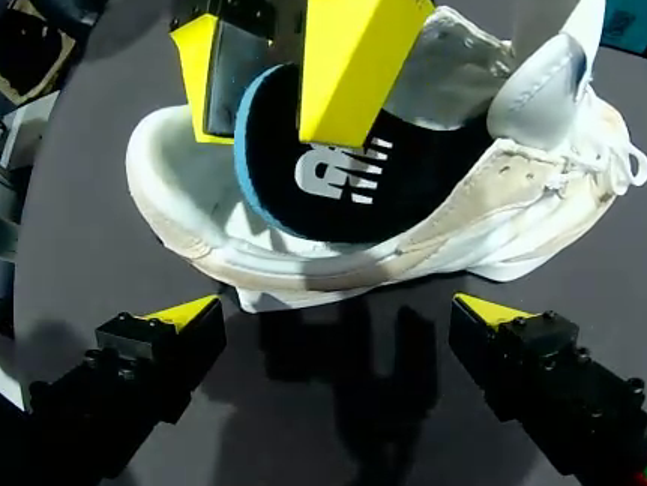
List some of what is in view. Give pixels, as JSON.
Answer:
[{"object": "insole", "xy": [331, 182]}]

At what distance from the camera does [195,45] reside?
7.0cm

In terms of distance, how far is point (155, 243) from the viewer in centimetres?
19.9

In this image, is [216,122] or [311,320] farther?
[311,320]

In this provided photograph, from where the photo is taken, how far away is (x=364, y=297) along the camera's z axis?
7.20 inches

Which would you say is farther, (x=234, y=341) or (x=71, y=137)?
(x=71, y=137)

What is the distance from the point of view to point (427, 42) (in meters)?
0.094

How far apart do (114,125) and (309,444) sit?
0.289m

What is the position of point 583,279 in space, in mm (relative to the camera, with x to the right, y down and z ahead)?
(181, 36, 169)

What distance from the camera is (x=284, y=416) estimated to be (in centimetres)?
17.2

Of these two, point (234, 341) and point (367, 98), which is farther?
point (234, 341)

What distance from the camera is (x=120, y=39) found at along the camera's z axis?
25.2 cm

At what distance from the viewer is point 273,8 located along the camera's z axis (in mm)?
81

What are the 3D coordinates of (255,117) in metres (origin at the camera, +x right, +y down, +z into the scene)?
(-0.018, -0.031, 0.075)

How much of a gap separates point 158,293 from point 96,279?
6.1 centimetres

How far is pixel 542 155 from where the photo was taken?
0.258 feet

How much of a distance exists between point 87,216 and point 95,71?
17.7 cm

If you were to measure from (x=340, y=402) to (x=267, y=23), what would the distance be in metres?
0.188
